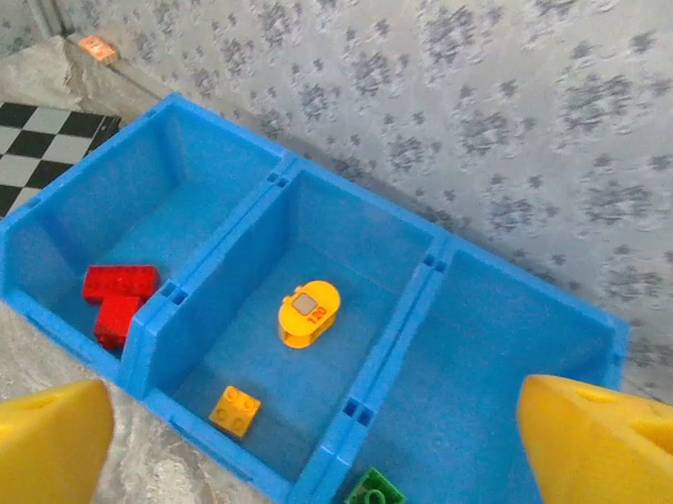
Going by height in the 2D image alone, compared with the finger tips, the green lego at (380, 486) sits lower.
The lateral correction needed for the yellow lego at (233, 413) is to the left.
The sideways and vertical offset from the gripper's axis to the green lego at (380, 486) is 50 millimetres right and 240 millimetres down.
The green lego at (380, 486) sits 329 millimetres from the camera.
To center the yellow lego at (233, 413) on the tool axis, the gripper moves 64 millimetres left and 217 millimetres down.
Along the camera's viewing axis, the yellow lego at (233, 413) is 362 millimetres out.
